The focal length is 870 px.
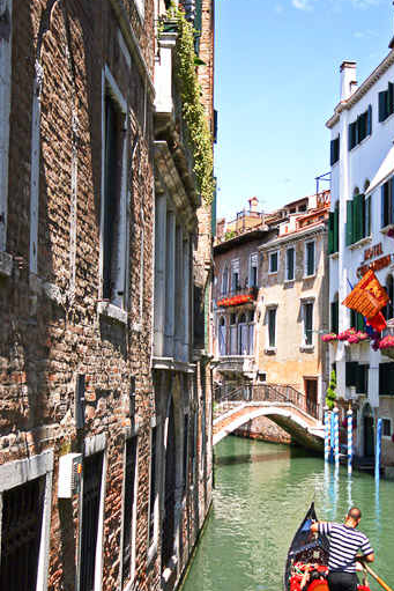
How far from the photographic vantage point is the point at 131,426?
6.58 m

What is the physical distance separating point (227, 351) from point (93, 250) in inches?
1350

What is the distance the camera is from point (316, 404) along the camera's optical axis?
29230 millimetres

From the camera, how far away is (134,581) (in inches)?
264

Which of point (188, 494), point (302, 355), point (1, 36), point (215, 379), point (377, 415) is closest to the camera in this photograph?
point (1, 36)

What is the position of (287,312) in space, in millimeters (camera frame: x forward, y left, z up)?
(32815, -3404, -656)

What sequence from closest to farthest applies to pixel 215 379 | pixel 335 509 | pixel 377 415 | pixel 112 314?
1. pixel 112 314
2. pixel 335 509
3. pixel 377 415
4. pixel 215 379

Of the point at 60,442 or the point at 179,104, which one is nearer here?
the point at 60,442

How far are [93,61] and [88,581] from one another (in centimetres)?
307

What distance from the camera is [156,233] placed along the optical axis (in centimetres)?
847

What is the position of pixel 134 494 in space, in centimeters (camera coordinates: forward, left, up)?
(686, 49, -156)

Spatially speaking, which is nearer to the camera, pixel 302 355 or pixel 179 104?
pixel 179 104

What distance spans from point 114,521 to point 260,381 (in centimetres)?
2826

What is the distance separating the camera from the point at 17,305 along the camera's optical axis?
3568mm

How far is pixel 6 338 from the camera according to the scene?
341cm

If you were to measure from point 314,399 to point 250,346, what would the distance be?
572 cm

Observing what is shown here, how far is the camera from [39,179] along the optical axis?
398cm

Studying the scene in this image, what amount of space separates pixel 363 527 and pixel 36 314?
40.0ft

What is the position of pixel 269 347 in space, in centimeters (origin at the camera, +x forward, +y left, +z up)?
(3384, -284, -203)

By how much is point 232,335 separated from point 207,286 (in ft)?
76.2

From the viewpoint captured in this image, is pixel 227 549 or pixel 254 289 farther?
pixel 254 289

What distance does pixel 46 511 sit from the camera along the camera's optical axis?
13.2 feet

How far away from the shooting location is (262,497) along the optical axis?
1833 cm
